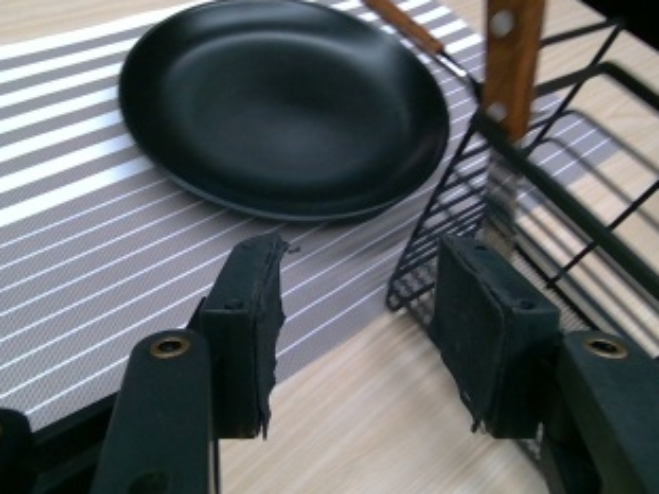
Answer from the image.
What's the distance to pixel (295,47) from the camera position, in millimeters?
346 millimeters.

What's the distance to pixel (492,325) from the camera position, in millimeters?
78 millimeters.

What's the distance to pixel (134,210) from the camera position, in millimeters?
258 millimeters.

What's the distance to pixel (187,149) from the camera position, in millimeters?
275 millimeters.

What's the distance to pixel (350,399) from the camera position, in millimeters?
221 millimeters.

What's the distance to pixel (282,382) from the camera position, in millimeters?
220 millimeters.

